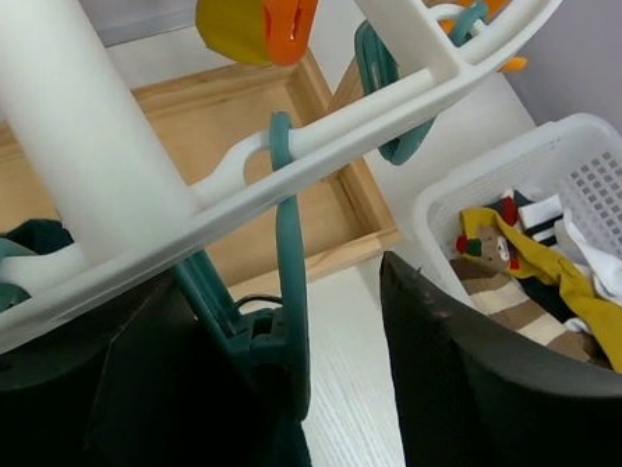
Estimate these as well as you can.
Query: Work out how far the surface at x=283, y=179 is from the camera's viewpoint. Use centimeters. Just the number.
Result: 10.3
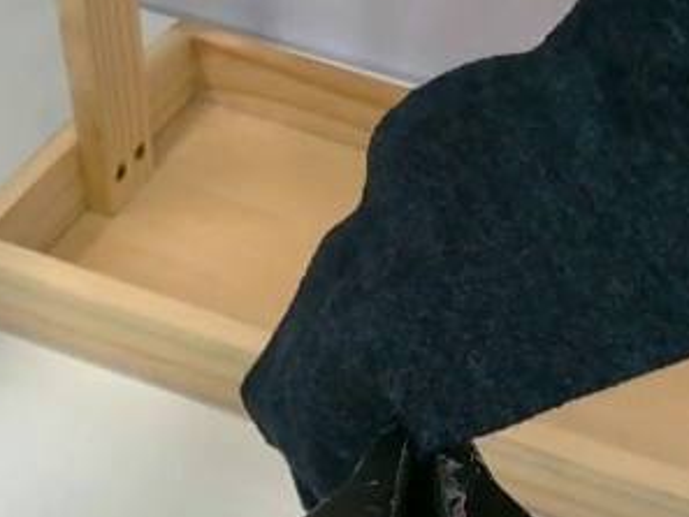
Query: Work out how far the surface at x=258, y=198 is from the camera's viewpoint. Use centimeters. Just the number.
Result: 56.1
